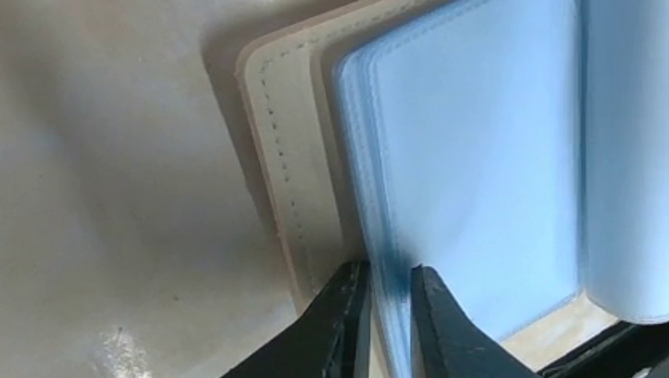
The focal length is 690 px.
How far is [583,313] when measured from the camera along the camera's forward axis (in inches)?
8.26

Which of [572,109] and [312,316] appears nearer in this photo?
[312,316]

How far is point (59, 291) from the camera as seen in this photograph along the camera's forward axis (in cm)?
12.2

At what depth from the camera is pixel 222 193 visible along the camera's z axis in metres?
0.129

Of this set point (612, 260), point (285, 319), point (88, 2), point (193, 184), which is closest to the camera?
point (88, 2)

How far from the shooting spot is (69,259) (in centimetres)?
12.1

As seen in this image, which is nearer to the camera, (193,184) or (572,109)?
(193,184)

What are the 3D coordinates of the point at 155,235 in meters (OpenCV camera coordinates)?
(-0.032, 0.008, 0.127)

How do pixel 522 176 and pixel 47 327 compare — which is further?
pixel 522 176

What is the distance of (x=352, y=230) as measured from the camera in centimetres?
14.5

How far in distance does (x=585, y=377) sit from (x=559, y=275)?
7.8 centimetres

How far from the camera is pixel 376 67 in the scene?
127mm

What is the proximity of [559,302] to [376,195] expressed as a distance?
0.253ft

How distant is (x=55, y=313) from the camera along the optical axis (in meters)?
0.124

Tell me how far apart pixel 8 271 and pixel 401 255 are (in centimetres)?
7.5

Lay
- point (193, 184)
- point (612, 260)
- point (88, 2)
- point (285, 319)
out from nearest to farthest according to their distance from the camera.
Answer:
point (88, 2) → point (193, 184) → point (285, 319) → point (612, 260)

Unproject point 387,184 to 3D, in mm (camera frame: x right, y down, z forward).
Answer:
(11, -1, 139)

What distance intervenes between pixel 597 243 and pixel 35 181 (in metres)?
0.133

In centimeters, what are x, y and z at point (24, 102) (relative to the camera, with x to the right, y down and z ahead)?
(-4.6, -1.3, 10.7)

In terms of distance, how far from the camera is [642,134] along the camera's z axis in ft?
0.507

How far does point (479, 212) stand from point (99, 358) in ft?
0.277

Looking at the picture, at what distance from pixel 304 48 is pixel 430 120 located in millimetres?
31

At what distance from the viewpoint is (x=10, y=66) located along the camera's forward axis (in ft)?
0.339
